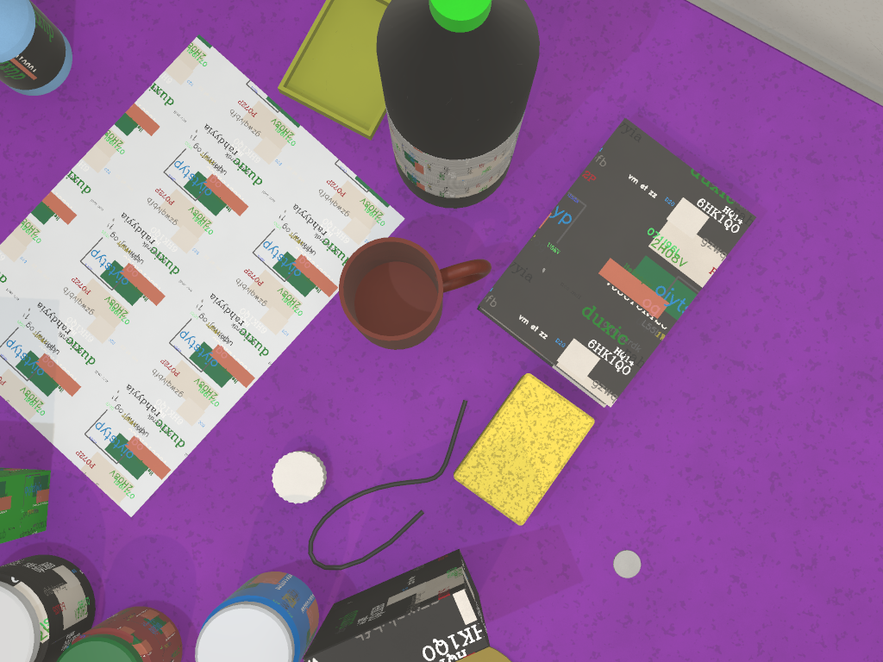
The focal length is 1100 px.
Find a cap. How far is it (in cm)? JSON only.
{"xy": [299, 477], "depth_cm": 78.2}
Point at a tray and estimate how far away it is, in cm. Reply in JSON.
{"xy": [341, 65], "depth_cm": 82.4}
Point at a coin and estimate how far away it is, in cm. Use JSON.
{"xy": [627, 564], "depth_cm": 79.6}
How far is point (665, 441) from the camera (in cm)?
80.5
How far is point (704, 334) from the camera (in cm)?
81.1
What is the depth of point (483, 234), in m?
0.817
